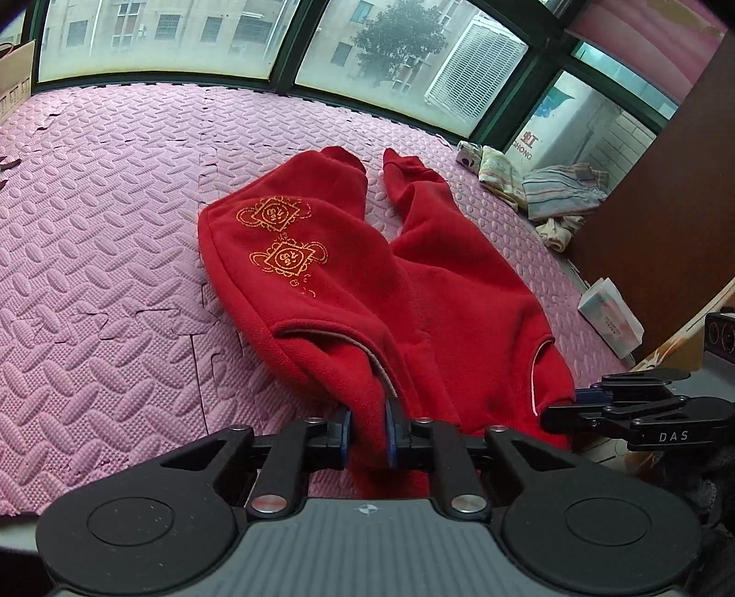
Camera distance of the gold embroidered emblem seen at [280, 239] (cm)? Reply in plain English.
The camera sees the gold embroidered emblem seen at [280, 239] at a depth of 23.6 centimeters.
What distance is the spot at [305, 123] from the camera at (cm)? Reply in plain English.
The estimated depth of the spot at [305, 123] from the camera is 52.1 centimeters.
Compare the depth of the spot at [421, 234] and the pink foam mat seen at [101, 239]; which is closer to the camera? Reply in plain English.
Between the spot at [421, 234] and the pink foam mat seen at [101, 239], the lens is nearest to the pink foam mat seen at [101, 239].
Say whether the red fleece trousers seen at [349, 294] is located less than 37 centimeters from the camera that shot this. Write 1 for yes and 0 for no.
1
